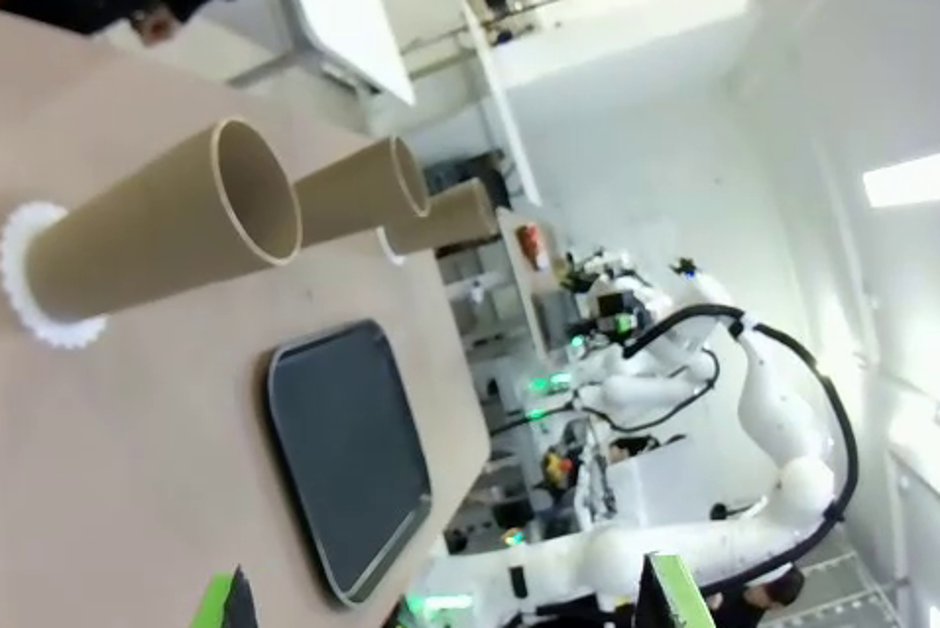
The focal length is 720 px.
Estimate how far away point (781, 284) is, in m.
4.659
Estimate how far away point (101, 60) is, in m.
0.523
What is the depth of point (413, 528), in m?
0.836
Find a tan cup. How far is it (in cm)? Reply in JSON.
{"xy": [205, 215], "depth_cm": 34.3}
